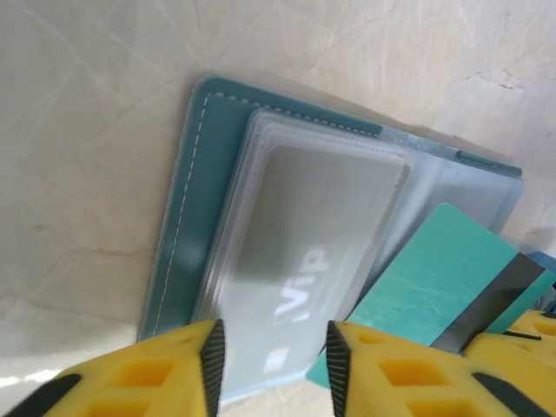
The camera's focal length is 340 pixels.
1. Compare the pale card at pixel (304, 261) with pixel (114, 172): which one is closer to the camera?
Pixel (114, 172).
2. Camera distance of the card holder at pixel (187, 218)?
3.3 inches.
3. Distance from camera: which is greater, pixel (119, 142) or pixel (399, 36)?
Pixel (399, 36).
4. Estimate the camera's range to pixel (234, 15).
2.9 inches.
5. How much distance separates the camera from pixel (99, 195)?
2.9 inches.
